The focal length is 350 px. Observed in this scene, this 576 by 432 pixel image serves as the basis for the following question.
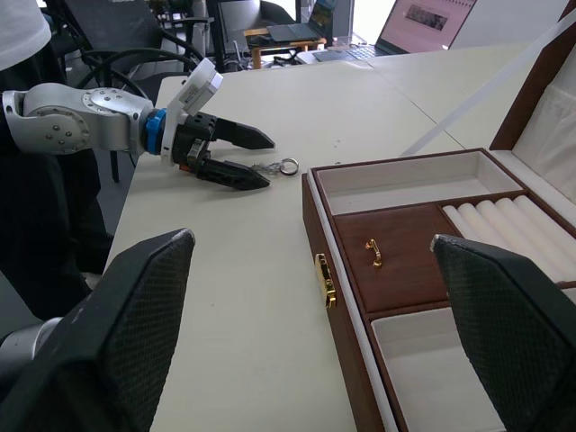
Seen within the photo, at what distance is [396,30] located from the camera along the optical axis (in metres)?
1.138

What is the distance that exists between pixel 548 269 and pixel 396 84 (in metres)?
0.457

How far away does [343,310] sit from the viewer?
0.198m

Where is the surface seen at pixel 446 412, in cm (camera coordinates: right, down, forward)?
(7.1, 8.6, 15.2)

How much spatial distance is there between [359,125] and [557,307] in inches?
17.16

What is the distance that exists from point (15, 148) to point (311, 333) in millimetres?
339

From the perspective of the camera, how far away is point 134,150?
37.7 centimetres

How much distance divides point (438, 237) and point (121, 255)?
0.082m

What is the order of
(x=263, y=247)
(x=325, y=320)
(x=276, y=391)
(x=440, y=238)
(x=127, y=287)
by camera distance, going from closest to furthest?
(x=127, y=287)
(x=440, y=238)
(x=276, y=391)
(x=325, y=320)
(x=263, y=247)

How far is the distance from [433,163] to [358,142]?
148mm

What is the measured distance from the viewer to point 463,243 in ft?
0.292

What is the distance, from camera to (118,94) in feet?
1.211

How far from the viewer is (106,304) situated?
61 millimetres

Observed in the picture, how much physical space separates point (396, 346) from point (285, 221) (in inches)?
6.88

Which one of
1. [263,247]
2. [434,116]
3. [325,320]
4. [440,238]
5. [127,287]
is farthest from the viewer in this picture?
[434,116]

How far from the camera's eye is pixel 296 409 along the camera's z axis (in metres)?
0.204

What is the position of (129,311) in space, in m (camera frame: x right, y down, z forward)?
(-0.028, 0.017, 0.061)

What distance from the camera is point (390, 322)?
182mm

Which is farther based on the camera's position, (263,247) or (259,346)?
(263,247)

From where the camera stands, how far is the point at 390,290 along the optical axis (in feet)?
0.638

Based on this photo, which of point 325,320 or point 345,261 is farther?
point 325,320

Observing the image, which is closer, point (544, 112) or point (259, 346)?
point (259, 346)

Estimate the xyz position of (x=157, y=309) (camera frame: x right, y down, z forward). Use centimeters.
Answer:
(-2.7, 2.0, 7.3)
